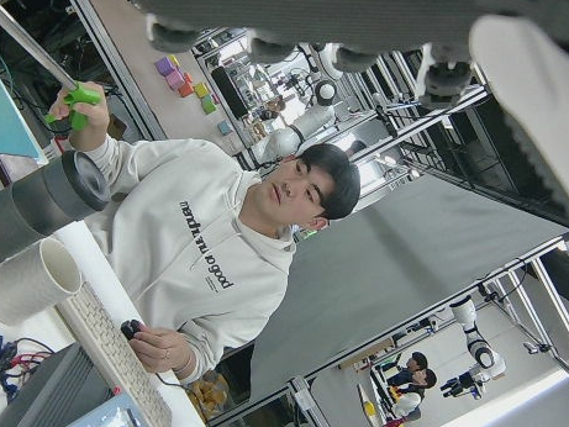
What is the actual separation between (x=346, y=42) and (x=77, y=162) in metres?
0.58

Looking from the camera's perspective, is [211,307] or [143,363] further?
[211,307]

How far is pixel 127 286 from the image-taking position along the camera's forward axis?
1.35 metres

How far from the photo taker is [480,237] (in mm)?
2507

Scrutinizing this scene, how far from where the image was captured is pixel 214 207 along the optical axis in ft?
4.65

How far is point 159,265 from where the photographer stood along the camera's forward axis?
53.79 inches

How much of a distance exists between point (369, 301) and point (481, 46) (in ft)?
8.19

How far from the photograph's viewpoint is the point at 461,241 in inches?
101.07

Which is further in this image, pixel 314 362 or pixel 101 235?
pixel 314 362

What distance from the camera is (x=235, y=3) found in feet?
0.29

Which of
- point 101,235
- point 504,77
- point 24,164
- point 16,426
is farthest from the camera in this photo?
point 101,235

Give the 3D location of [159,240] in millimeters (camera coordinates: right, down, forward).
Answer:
(-296, 62, 1373)

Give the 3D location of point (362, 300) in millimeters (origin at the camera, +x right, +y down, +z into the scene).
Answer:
(348, 387, 2563)

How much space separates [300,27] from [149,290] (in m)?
1.33

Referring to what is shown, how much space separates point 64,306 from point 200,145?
2.328ft

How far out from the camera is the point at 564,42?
0.228ft

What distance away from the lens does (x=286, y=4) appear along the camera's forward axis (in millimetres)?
85

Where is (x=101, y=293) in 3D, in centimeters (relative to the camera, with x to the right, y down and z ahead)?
(-33.0, 14.3, 105.3)

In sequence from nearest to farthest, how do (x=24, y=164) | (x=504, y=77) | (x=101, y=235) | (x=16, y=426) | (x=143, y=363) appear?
1. (x=504, y=77)
2. (x=16, y=426)
3. (x=24, y=164)
4. (x=143, y=363)
5. (x=101, y=235)

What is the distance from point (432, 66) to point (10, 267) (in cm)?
71.8

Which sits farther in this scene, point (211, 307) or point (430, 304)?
point (430, 304)

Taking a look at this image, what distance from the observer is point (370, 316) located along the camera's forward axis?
2.39 meters
